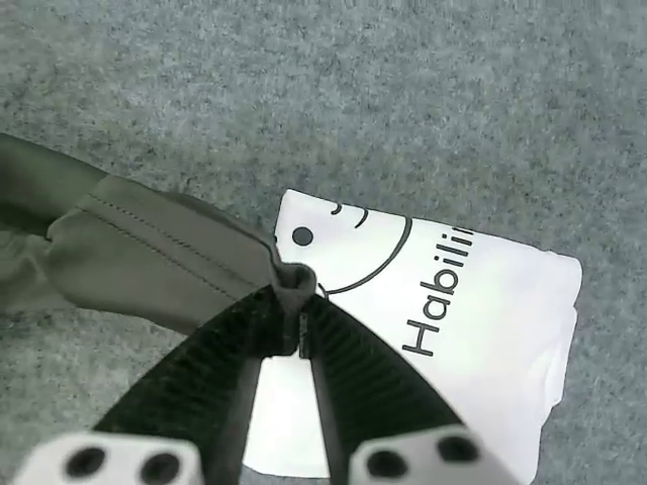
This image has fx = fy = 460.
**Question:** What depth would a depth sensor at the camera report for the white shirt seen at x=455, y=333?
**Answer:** 9.5 inches

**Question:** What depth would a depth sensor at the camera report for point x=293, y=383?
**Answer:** 9.1 inches

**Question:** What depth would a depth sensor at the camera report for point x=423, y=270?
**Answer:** 9.4 inches

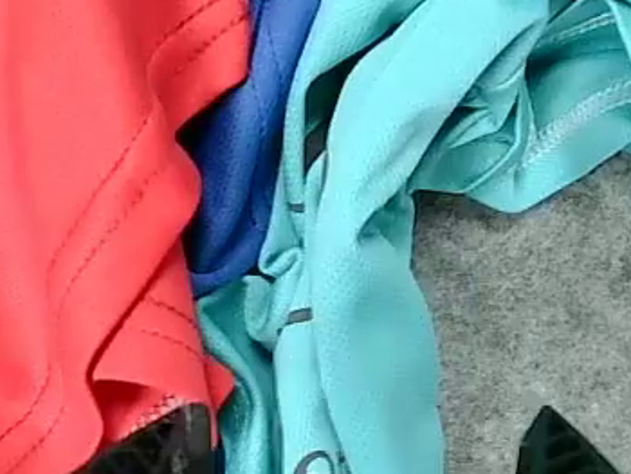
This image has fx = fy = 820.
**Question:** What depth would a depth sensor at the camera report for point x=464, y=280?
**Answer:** 9.1 inches

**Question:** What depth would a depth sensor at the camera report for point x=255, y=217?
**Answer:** 8.2 inches

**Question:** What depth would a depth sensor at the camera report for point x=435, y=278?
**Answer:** 9.1 inches

